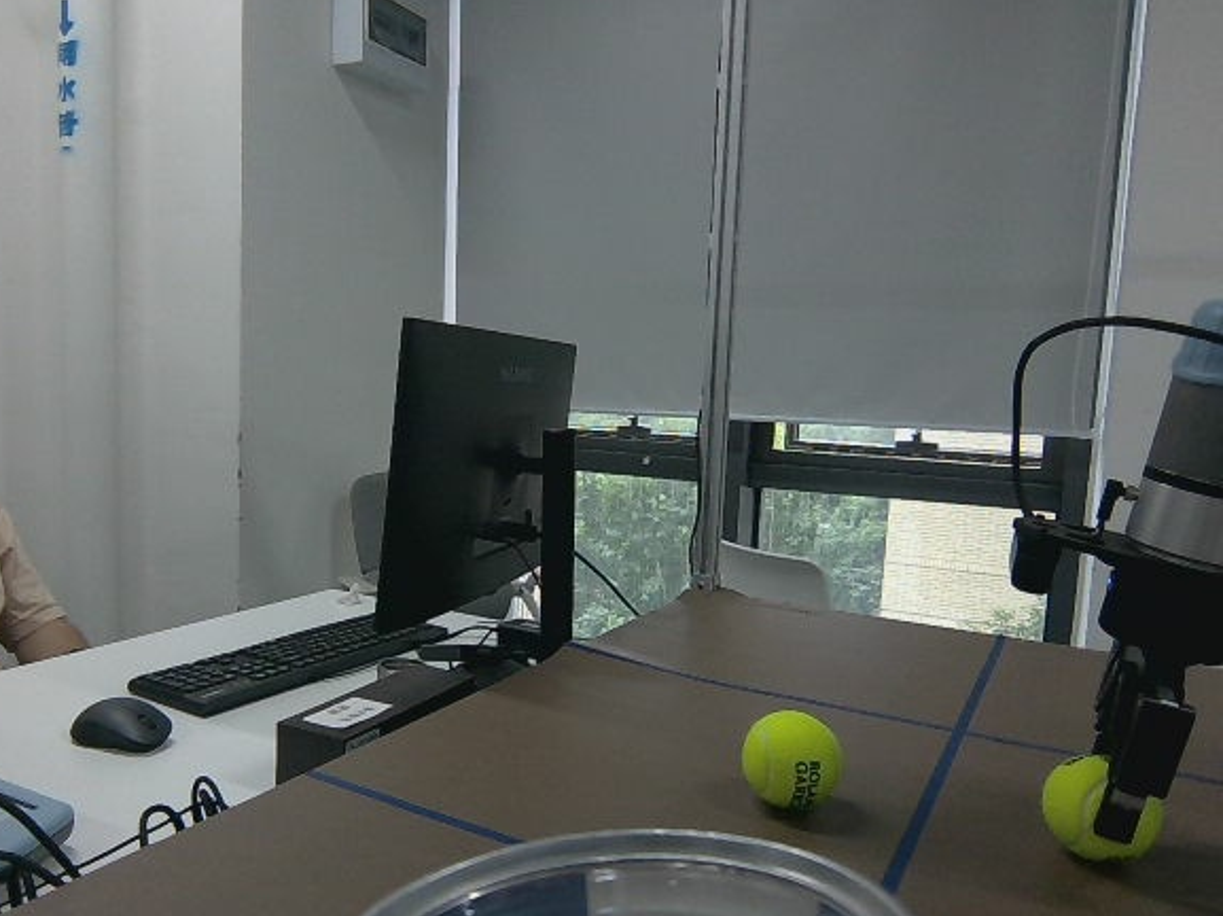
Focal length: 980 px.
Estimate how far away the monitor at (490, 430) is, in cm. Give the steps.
Actual size ≈ 31.3 cm
Edge pixels: (475, 599), (500, 333)
Apparent size = sqrt((500 - 475)^2 + (599 - 333)^2) = 267 px
Distance from the camera = focal length * actual size / apparent size = 980 * 31.3 / 267 = 114.9 cm
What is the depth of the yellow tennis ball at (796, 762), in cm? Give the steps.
Actual size ≈ 6.6 cm
Edge pixels: (747, 738), (836, 782)
Apparent size = sqrt((836 - 747)^2 + (782 - 738)^2) = 99 px
Distance from the camera = focal length * actual size / apparent size = 980 * 6.6 / 99 = 65.3 cm
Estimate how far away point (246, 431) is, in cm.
226.6
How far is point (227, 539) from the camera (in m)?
2.29
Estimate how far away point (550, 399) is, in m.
1.32
